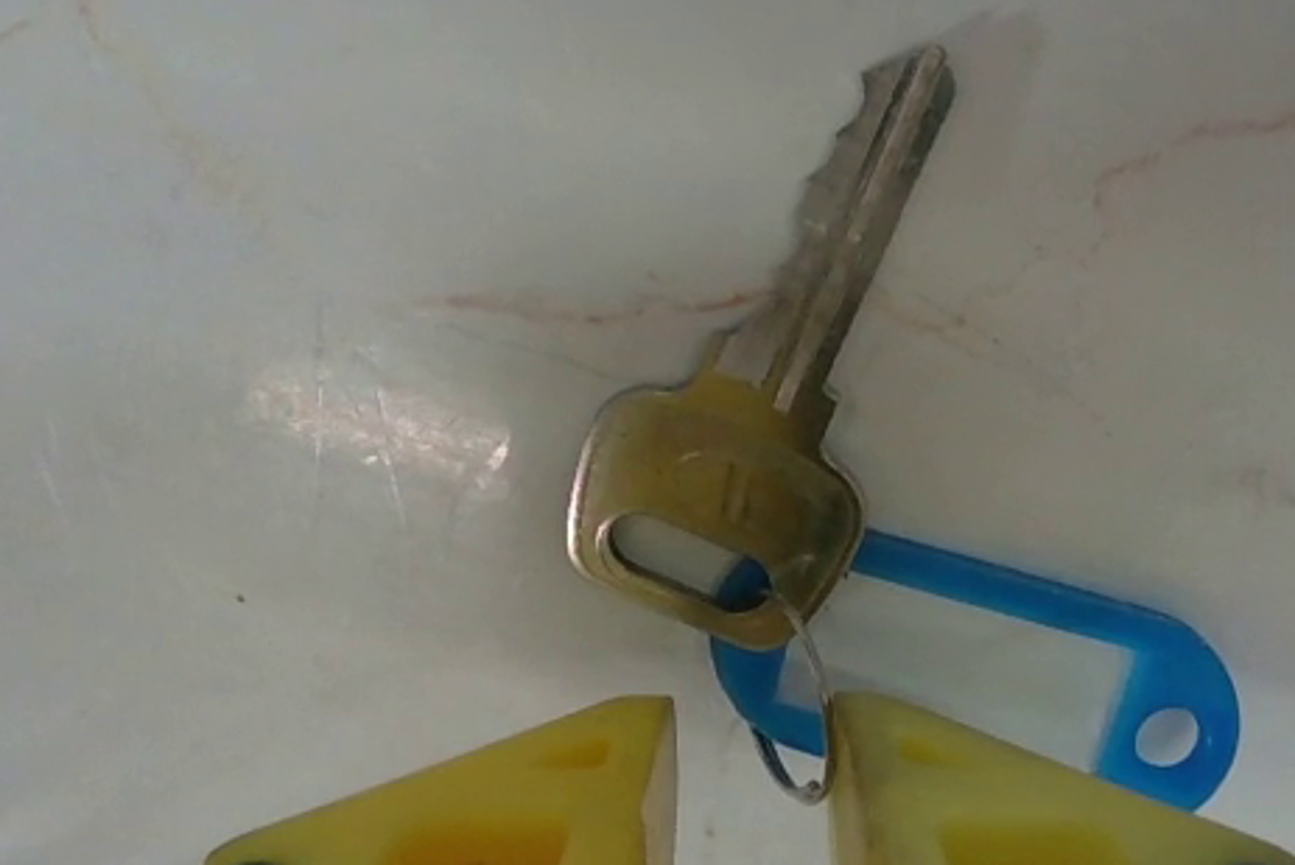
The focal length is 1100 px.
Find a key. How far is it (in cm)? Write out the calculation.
Location: (717, 457)
Edges: (668, 611), (924, 48)
Size in pixels = sqrt((924 - 668)^2 + (611 - 48)^2) = 618 px
Actual size ≈ 5.4 cm
Depth = focal length * actual size / size in pixels = 1100 * 5.4 / 618 = 9.6 cm
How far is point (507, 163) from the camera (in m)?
0.088
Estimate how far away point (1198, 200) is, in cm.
8.8
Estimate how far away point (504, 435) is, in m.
0.097
